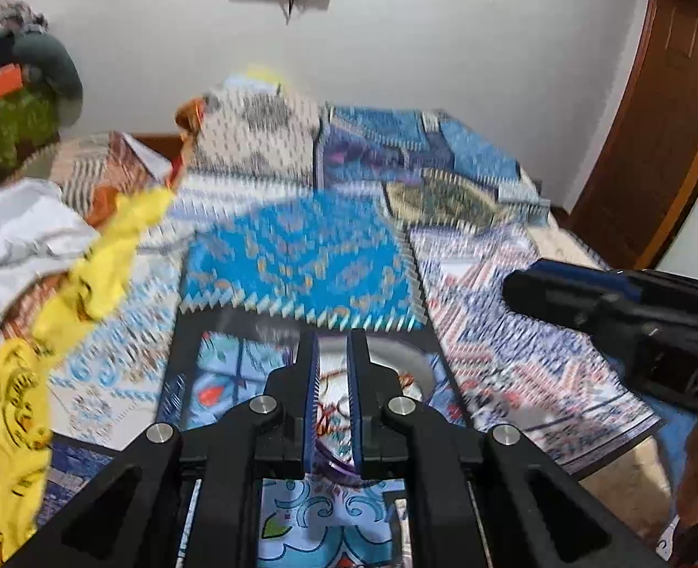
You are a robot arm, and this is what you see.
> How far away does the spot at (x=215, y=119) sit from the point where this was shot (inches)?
Around 20.8 in.
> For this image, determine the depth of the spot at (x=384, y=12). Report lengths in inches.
Roughly 42.3 in.
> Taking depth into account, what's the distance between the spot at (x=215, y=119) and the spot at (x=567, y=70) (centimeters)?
190.4 cm
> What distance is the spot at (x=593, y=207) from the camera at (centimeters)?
Approximately 177.0 cm.
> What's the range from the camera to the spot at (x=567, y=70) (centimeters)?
132.1 cm.
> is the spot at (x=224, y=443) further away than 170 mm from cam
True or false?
False
